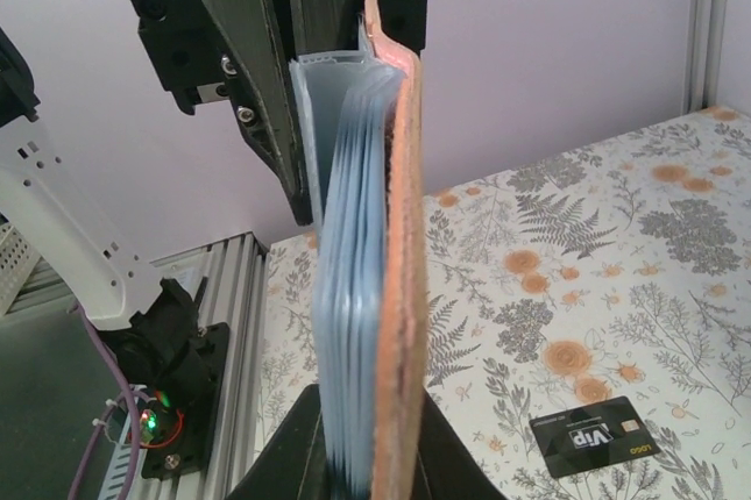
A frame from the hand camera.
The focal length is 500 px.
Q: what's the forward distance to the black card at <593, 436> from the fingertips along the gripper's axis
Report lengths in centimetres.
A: roughly 22.8 cm
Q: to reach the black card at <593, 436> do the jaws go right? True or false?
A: true
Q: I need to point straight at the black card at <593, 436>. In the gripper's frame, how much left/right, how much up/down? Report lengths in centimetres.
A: right: 18.2 cm; down: 25.3 cm
